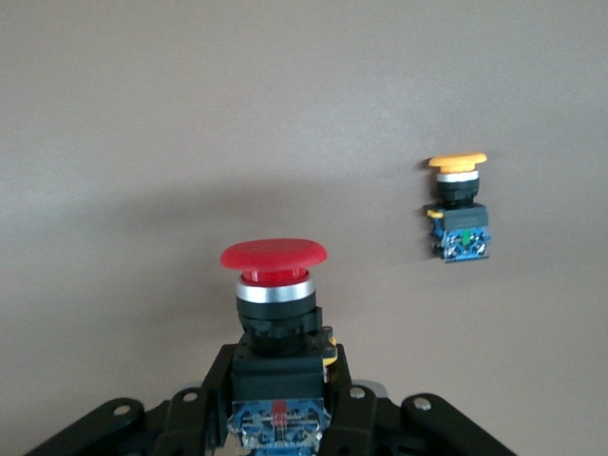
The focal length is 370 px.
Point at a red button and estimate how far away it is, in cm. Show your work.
Position in the image: (269, 261)
Opposite edges: (220, 262), (320, 262)
Apparent size = 320 - 220 = 100 px
Physical size ~ 3.6 cm
Depth = focal length * physical size / apparent size = 370 * 3.6 / 100 = 13.3 cm
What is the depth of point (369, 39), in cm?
26.8
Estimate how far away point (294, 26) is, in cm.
26.6
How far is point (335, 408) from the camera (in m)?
0.110
